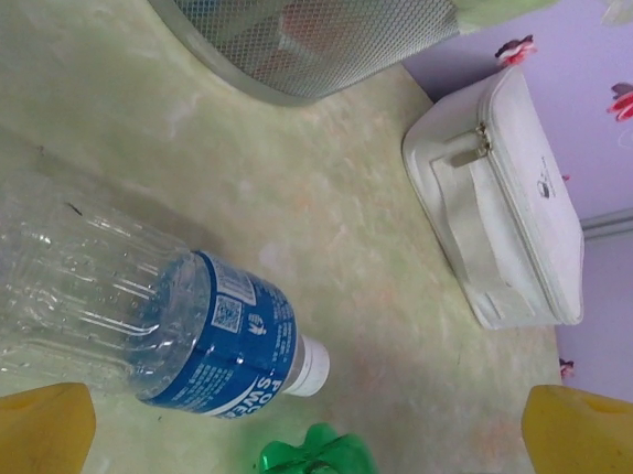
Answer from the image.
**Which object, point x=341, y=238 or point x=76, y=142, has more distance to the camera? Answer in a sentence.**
That would be point x=341, y=238.

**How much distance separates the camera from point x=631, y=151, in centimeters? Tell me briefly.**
Depth: 64.3 centimetres.

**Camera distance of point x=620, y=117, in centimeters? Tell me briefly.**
Looks like 59.0 centimetres.

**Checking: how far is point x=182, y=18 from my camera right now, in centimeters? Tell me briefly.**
Somewhere near 24.6 centimetres.

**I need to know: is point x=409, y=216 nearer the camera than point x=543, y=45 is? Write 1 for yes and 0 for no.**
1

